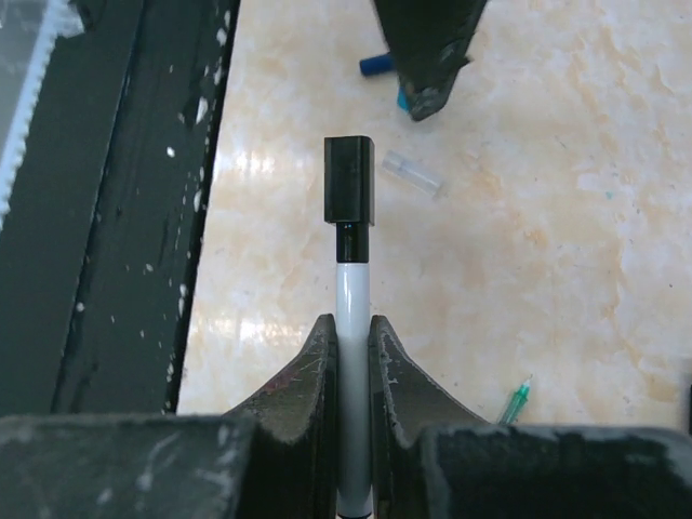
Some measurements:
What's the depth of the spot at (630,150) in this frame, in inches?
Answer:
12.0 inches
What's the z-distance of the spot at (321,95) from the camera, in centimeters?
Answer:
32.2 centimeters
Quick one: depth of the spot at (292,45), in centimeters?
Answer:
33.4 centimeters
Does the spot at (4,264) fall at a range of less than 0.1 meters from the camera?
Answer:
no
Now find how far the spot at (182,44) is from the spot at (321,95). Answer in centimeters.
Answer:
10.6 centimeters
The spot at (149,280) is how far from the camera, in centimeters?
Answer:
28.5 centimeters
